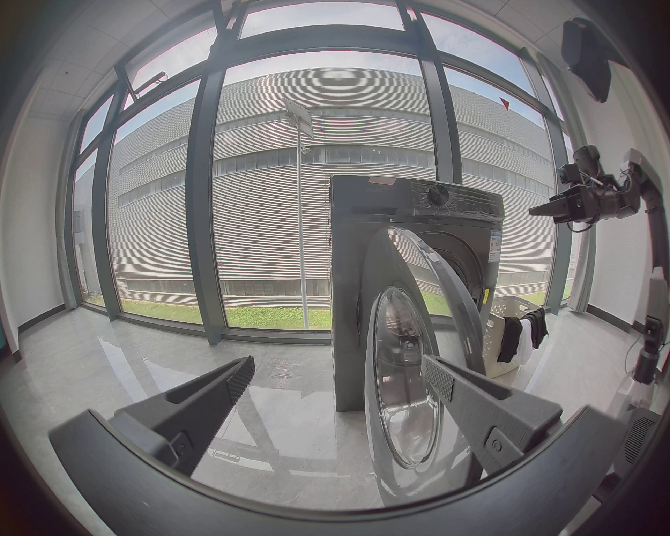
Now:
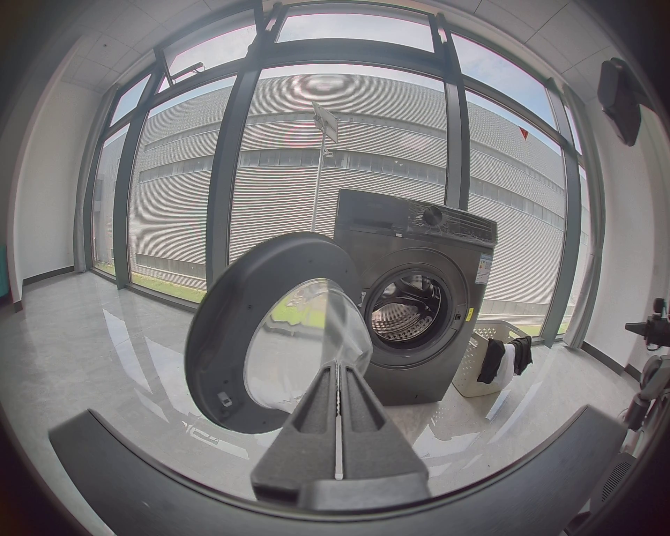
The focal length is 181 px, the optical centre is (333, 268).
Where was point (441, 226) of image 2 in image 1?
[449, 205]
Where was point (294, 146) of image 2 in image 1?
[271, 144]
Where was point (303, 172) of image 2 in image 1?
[282, 172]
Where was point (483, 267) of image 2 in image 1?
[494, 244]
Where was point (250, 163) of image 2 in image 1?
[227, 170]
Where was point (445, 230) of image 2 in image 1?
[453, 209]
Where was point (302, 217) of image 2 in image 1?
[287, 219]
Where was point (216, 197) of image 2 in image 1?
[194, 210]
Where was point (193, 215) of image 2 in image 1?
[174, 234]
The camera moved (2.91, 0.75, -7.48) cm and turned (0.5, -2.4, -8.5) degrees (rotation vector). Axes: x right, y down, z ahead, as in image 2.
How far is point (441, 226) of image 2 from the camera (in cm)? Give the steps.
Same point in image 1: (449, 205)
Lens distortion: too large to triangulate
Estimated depth: about 50.7 cm
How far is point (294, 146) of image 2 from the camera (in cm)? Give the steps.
Same point in image 1: (271, 144)
Lens distortion: too large to triangulate
Estimated depth: about 102.5 cm
